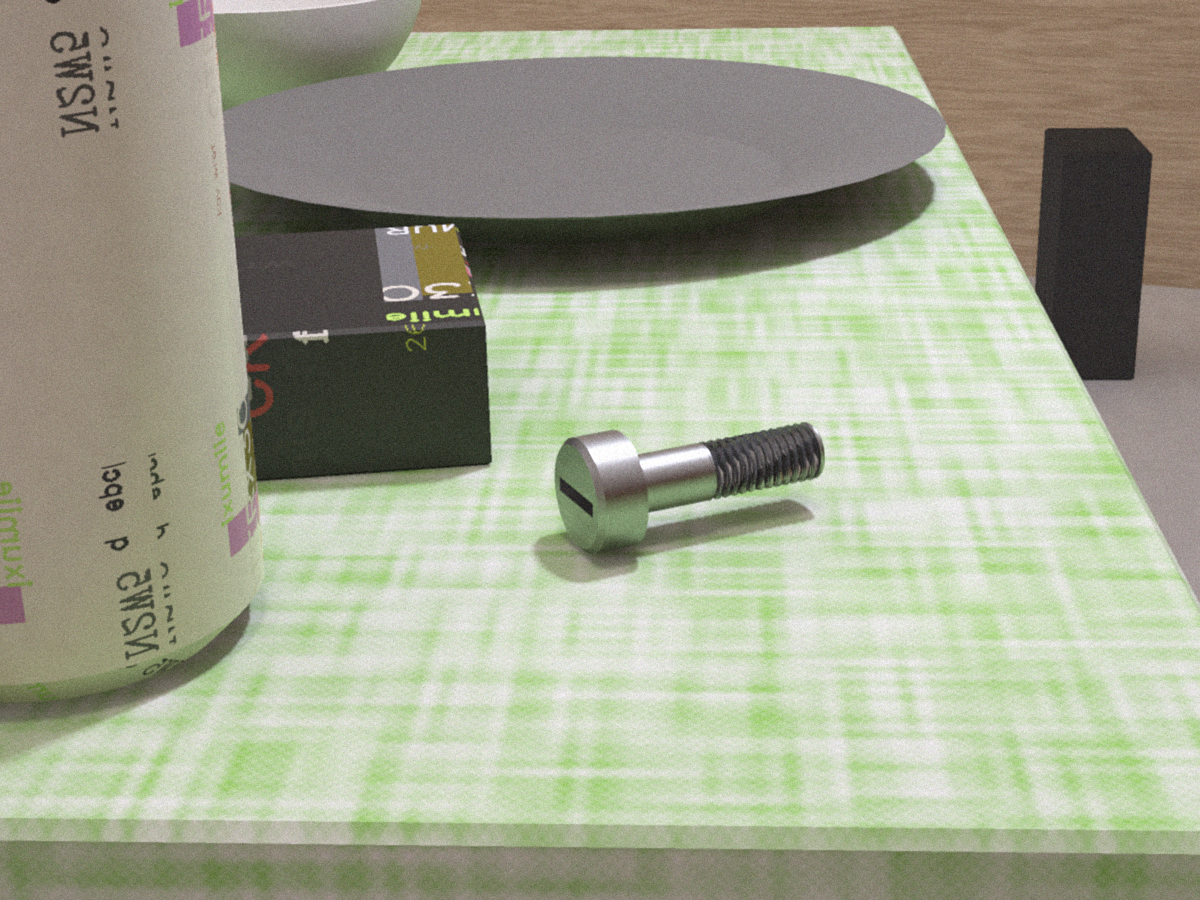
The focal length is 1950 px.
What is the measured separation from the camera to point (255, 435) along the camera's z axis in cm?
34.2

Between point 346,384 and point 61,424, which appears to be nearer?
point 61,424

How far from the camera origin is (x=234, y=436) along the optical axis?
10.90 inches

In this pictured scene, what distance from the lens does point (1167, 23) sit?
3.08 meters

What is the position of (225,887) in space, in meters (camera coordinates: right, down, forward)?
(-0.047, 0.054, 0.243)

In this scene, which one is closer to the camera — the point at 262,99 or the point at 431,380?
the point at 431,380

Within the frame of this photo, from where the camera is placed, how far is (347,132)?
574 millimetres

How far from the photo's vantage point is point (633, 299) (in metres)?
0.44

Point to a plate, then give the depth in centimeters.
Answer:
(574,144), 57.7 centimeters

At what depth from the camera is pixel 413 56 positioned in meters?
0.74

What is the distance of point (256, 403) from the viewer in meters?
0.34

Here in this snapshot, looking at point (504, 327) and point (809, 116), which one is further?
point (809, 116)

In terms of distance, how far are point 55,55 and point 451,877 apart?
4.39 inches

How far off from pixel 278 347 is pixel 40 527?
0.09 m

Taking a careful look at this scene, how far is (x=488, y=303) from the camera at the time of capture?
44.3 centimetres

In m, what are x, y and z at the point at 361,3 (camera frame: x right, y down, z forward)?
(-0.074, -0.139, 0.609)

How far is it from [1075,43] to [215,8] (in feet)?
8.71

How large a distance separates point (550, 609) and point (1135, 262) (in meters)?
2.56
